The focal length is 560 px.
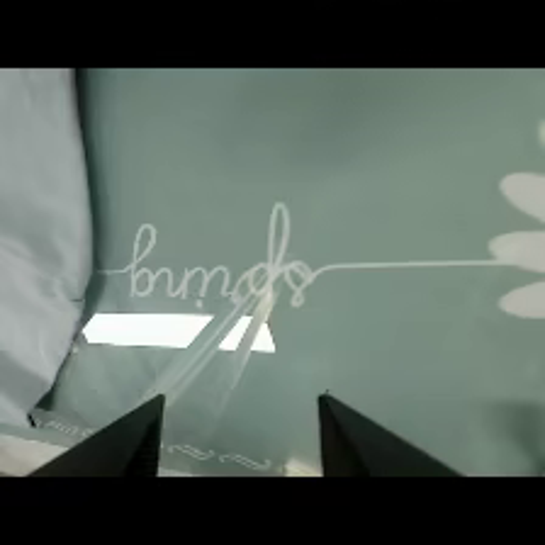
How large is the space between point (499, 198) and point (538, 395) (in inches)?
3.17

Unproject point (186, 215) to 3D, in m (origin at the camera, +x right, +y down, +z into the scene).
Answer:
(-0.022, -0.038, 0.239)

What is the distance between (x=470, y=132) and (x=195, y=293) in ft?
0.446

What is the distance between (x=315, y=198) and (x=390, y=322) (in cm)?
5.8

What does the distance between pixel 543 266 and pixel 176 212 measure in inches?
5.57

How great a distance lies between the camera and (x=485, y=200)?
18.1 cm

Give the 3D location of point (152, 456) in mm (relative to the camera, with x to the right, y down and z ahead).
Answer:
(-27, 48, 176)

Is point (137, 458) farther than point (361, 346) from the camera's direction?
No

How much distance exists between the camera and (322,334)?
0.790 feet

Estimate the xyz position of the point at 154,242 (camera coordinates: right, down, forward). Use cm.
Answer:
(-3.8, -2.8, 25.5)

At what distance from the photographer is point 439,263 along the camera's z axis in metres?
0.200

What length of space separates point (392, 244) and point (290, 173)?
4.6 cm

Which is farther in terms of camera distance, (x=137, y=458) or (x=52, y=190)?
(x=52, y=190)

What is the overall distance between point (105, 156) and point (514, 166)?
0.526 ft

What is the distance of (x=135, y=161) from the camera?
0.236 metres

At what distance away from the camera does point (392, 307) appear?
21.8 cm

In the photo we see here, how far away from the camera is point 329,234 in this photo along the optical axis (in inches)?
8.40

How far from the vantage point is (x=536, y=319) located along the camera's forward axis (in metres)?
0.195

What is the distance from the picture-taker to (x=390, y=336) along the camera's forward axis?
226 millimetres

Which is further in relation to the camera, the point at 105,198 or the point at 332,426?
the point at 105,198

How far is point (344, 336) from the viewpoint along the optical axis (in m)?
0.236
